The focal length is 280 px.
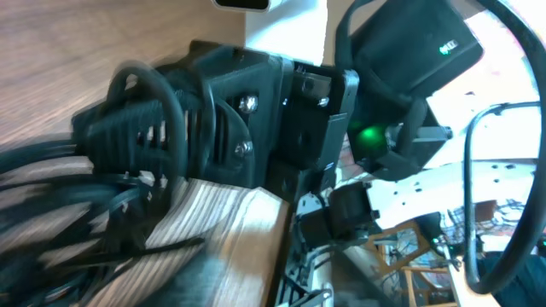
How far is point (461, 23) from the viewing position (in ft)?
0.50

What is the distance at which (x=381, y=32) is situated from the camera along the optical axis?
0.17m

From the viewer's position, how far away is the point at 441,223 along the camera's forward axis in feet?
4.72

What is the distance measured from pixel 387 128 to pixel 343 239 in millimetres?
270

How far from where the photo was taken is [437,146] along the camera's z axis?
9.00 inches

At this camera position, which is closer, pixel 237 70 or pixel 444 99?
pixel 237 70

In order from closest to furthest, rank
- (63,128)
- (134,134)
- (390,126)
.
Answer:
(134,134), (390,126), (63,128)

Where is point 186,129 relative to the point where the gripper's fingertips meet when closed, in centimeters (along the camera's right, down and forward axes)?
(-3.3, -4.4, 1.3)

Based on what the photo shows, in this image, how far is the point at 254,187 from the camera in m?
0.14

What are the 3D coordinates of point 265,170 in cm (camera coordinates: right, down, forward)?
(-0.4, 0.8, 14.0)

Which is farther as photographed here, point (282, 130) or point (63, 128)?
point (63, 128)

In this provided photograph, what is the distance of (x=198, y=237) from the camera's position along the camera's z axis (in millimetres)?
360

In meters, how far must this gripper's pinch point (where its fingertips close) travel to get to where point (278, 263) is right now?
0.38

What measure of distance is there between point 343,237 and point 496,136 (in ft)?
0.82

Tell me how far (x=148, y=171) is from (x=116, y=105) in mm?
27

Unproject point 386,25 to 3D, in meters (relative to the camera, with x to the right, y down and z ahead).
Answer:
(0.070, -0.080, 0.171)

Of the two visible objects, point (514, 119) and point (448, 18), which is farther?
point (514, 119)

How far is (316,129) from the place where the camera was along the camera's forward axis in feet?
0.43

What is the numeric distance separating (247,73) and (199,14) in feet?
1.86

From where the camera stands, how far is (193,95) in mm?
106

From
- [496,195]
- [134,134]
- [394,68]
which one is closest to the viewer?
[134,134]

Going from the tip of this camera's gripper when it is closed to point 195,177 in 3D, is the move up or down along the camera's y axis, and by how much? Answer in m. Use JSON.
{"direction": "up", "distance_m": 0.023}

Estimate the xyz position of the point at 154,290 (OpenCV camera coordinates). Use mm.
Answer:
(-127, 146, 294)

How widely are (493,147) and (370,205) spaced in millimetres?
174

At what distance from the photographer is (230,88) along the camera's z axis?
0.11 m

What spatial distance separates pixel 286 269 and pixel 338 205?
0.416 ft

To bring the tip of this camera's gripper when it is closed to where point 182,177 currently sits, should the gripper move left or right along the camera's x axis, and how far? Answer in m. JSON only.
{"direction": "left", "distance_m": 0.036}
